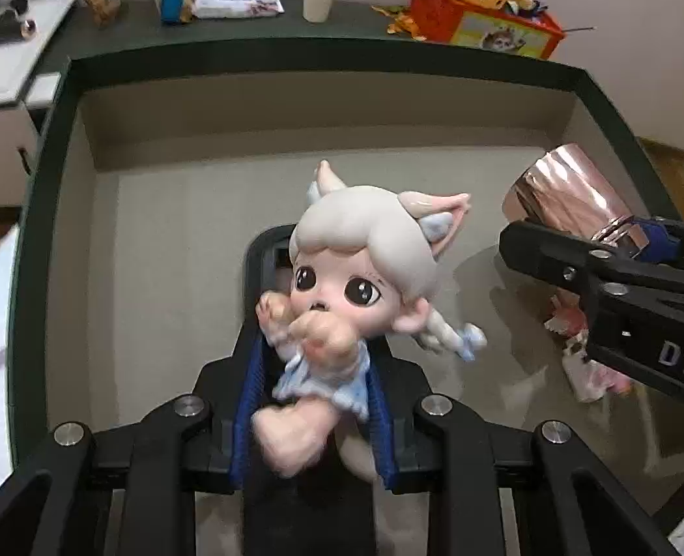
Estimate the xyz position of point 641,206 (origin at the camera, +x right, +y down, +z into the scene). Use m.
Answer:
(0.170, -0.033, 0.177)

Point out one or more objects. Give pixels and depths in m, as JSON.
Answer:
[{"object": "dark-rimmed grey tray", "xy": [44, 202], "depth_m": 0.102}, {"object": "white-haired doll figurine", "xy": [357, 267], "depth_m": 0.103}]

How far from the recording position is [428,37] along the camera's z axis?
0.763 metres

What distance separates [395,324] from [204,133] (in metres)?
0.127

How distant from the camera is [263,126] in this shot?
0.578 ft

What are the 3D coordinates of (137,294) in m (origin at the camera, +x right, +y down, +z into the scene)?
(-0.079, 0.008, 0.141)

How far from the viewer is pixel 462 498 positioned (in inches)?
2.27

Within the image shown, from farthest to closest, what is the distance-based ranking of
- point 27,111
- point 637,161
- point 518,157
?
1. point 27,111
2. point 518,157
3. point 637,161

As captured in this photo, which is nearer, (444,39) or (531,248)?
(531,248)

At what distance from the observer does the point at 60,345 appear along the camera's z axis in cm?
10.2

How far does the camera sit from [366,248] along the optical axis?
101 millimetres

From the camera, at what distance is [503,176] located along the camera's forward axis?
0.210 metres

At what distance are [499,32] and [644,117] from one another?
51.99 inches

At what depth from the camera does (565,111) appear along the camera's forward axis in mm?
212

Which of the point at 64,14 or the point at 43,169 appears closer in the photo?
the point at 43,169

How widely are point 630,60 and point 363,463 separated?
66.88 inches

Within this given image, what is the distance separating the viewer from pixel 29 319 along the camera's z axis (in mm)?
87

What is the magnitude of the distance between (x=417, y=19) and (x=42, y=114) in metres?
0.850
